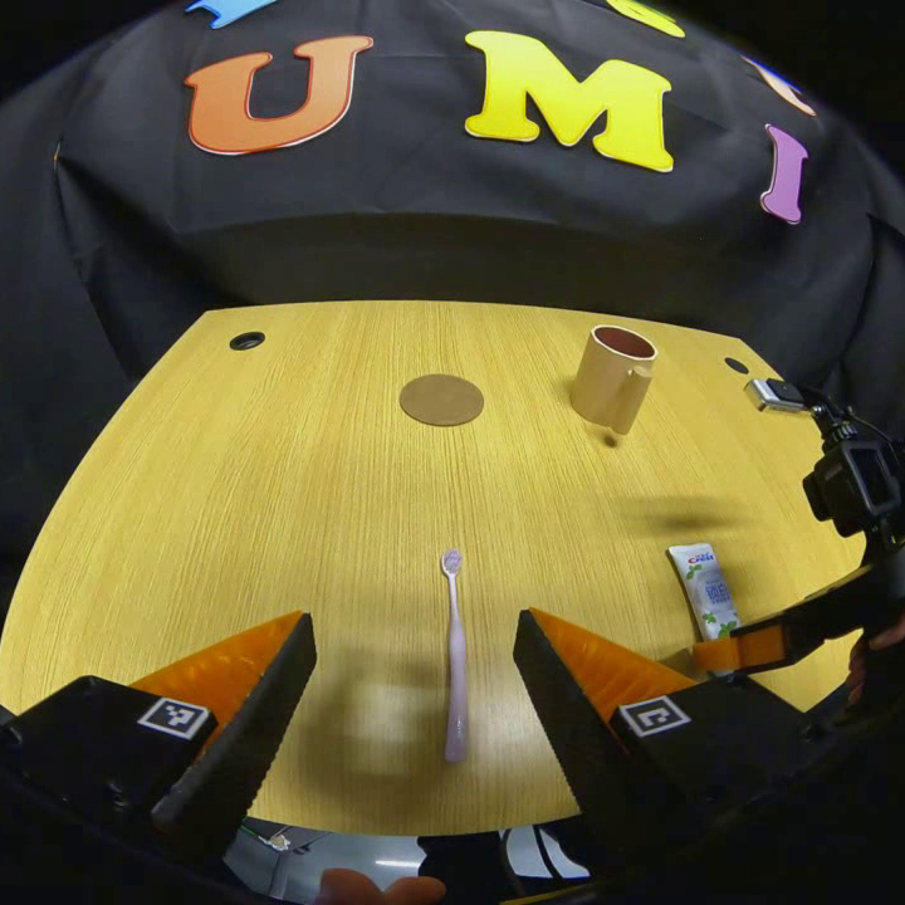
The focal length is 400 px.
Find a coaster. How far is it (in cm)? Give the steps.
Location: (444, 400)
Endpoints: (399, 400), (483, 400)
Size in pixels = 483 − 399 = 84 px
Real size ≈ 8.7 cm
Depth = focal length × real size / size in pixels = 400 × 8.7 / 84 = 41.4 cm
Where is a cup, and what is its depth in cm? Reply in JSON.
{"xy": [617, 356], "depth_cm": 32.1}
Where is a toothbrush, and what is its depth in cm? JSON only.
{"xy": [450, 557], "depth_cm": 27.6}
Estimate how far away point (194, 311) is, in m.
0.58
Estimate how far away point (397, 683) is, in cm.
20.9
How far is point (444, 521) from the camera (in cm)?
30.2
